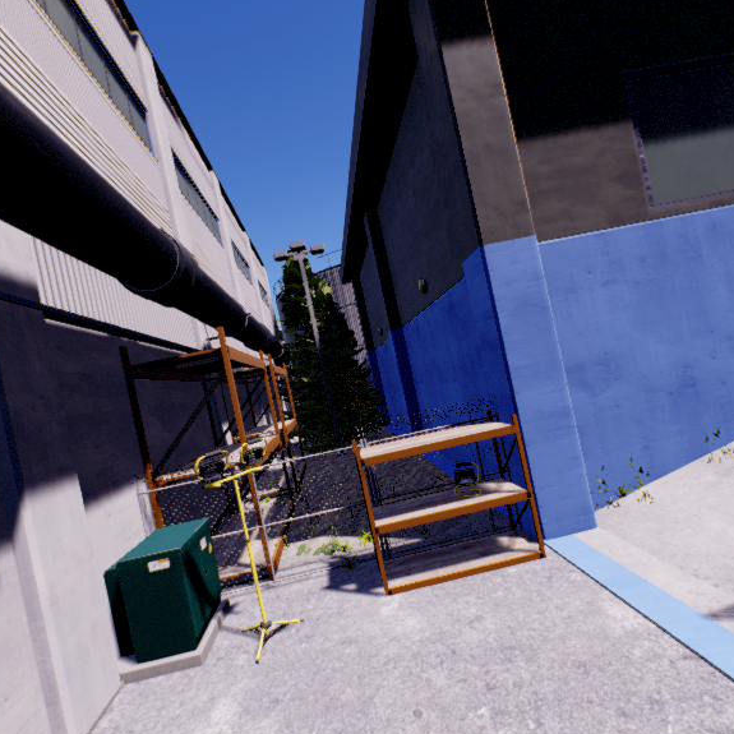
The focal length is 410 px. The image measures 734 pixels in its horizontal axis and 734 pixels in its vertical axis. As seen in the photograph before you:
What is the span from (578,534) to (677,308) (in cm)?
454

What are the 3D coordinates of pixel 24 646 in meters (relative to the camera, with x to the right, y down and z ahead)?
(-3.57, 2.92, 4.03)

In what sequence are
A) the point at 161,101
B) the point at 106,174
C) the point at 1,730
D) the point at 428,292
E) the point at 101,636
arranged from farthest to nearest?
the point at 161,101, the point at 428,292, the point at 106,174, the point at 101,636, the point at 1,730

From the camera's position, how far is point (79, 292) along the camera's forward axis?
655 cm

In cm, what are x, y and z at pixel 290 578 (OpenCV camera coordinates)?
(-137, 378, 709)

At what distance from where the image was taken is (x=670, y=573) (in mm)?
5281

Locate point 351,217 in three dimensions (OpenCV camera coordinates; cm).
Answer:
(-68, -623, 1734)

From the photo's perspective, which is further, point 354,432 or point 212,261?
point 354,432

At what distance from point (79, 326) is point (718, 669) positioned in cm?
881

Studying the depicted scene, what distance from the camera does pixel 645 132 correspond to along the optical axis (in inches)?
316

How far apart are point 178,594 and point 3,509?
2361 millimetres

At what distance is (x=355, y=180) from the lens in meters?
14.3

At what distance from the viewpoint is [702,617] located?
4417 mm

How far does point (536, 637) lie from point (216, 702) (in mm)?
3754

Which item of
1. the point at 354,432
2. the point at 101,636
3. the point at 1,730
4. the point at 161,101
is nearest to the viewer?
the point at 1,730

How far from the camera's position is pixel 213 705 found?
4.47 metres

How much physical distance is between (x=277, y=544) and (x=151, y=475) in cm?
299

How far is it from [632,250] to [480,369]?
3.57 metres

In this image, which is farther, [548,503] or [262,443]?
[262,443]

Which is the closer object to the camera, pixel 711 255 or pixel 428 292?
pixel 711 255

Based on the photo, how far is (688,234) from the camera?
7.88m

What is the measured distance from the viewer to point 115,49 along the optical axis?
35.5 feet

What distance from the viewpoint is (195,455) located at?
1014 centimetres
